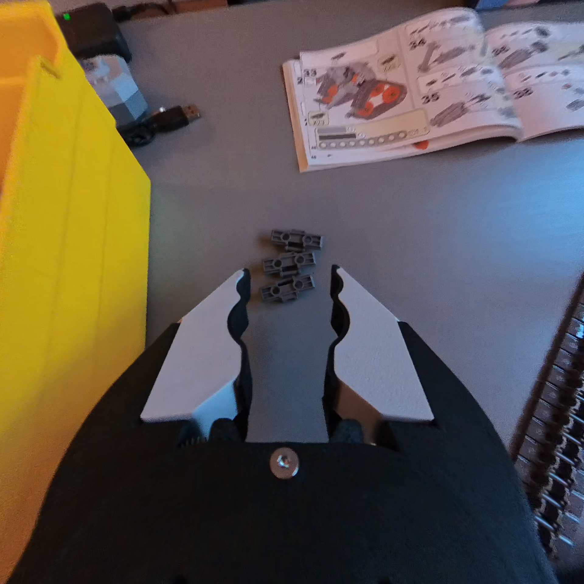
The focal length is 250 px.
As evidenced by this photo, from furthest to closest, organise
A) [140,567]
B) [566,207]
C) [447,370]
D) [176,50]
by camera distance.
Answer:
1. [176,50]
2. [566,207]
3. [447,370]
4. [140,567]

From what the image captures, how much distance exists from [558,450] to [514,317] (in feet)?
0.26

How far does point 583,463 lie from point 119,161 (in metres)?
0.33

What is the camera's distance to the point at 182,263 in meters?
0.19

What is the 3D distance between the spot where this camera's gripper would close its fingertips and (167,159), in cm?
15.9

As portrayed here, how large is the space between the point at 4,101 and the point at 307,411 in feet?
0.84

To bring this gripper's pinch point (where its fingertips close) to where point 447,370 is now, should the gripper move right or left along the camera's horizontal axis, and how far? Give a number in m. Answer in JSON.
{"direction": "right", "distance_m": 0.048}

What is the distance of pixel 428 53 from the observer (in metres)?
0.21

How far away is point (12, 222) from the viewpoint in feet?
0.28

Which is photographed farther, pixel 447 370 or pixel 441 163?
pixel 441 163

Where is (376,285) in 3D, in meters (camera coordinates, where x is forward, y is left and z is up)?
(0.177, -0.061, 0.005)

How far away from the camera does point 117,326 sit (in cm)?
13.9

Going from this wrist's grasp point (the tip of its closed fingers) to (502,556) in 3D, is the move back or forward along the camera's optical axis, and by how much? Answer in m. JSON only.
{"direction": "back", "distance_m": 0.114}

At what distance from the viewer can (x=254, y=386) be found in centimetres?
16.2

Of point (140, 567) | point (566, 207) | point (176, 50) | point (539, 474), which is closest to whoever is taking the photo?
point (140, 567)

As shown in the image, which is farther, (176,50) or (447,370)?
(176,50)

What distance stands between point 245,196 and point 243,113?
8.7 cm

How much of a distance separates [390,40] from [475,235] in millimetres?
197

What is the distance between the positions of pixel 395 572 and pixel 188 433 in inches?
1.94

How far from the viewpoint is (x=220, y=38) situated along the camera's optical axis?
25.0 centimetres

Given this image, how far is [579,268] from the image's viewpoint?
0.17 meters

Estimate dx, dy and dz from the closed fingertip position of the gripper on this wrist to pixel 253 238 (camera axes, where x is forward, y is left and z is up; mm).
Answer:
(38, 29, 27)

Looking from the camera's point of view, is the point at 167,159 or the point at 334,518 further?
the point at 167,159

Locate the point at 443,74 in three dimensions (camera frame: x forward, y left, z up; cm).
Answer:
(20.3, -12.5, 18.0)

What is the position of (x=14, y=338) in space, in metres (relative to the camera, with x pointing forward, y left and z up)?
(0.081, 0.092, -0.016)

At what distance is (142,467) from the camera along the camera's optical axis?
53mm

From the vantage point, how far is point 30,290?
89 mm
